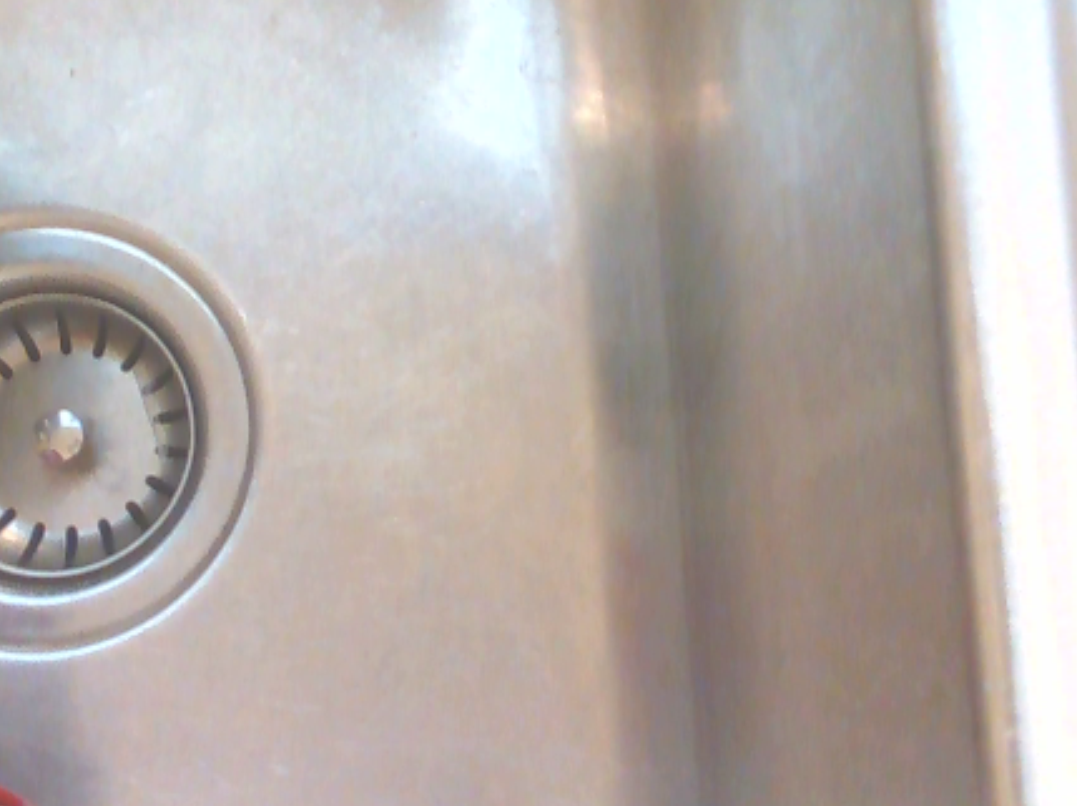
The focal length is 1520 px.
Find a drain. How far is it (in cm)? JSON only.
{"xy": [53, 410], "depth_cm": 38.9}
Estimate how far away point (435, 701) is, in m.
0.386
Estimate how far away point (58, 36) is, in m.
0.397
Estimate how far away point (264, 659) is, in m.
0.386
